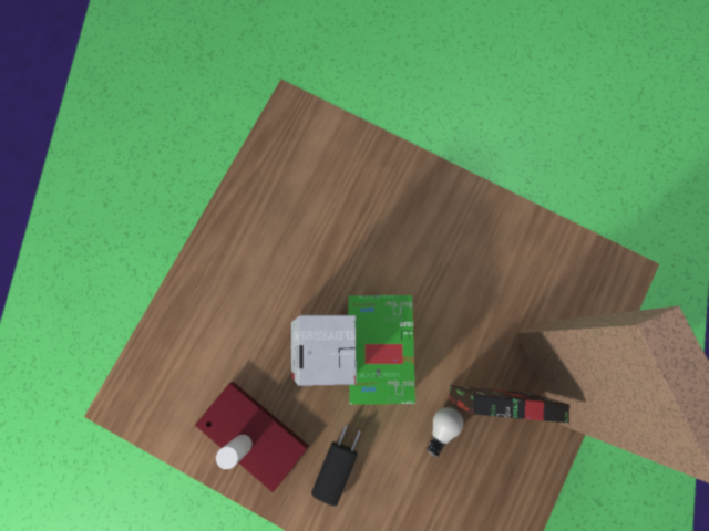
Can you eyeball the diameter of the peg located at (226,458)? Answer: 1.6 cm
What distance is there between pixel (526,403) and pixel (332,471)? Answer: 17.5 cm
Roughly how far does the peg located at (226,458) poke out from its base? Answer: 5.4 cm
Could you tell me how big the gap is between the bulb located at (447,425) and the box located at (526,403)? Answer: 0.5 cm
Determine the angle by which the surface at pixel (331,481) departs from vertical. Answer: 90 deg
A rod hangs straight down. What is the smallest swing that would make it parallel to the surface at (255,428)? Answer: 90 deg
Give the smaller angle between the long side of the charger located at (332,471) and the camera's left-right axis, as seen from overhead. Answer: 67 deg
